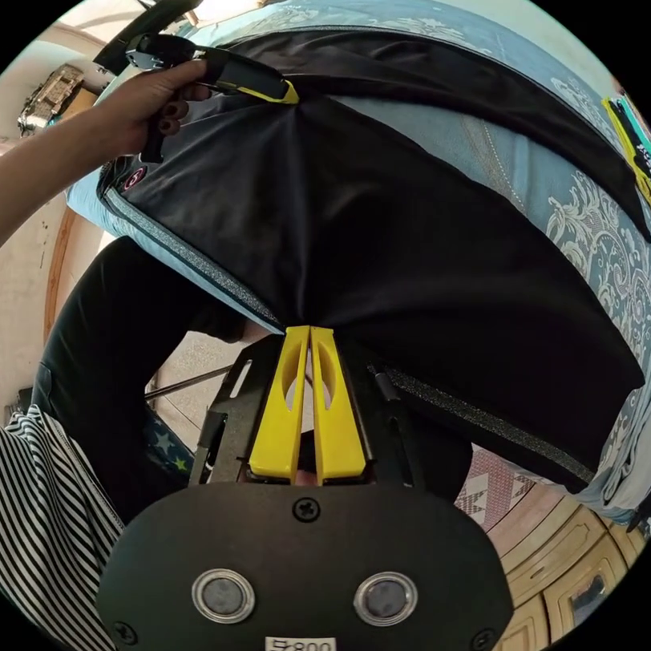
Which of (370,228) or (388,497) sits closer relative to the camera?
(388,497)

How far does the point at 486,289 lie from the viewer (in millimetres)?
174

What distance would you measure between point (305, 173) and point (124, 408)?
402 millimetres

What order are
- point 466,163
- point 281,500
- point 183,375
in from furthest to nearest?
point 183,375 → point 466,163 → point 281,500

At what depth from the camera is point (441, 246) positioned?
0.598ft

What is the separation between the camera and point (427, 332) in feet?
0.602

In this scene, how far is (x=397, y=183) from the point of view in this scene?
0.621ft

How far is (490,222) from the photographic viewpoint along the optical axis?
0.568 feet

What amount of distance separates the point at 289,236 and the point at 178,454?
1.275ft

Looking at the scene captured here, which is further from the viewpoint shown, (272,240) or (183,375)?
(183,375)

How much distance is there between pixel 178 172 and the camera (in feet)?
0.810

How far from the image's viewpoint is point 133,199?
254 millimetres

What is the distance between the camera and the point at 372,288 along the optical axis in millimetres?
191

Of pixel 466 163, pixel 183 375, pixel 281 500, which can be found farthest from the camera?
pixel 183 375

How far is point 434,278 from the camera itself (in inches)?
7.10

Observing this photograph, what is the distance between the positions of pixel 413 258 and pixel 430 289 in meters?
0.031

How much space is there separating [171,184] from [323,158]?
0.228 metres

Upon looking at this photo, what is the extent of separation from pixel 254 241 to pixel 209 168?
149 mm

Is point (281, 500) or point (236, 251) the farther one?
point (236, 251)

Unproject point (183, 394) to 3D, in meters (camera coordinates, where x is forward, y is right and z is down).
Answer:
(0.976, -0.731, 0.351)

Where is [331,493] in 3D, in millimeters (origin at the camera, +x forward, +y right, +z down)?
(45, 2, 40)

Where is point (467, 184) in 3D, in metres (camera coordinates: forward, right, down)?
(0.178, 0.144, -0.142)

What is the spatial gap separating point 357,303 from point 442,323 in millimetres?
77
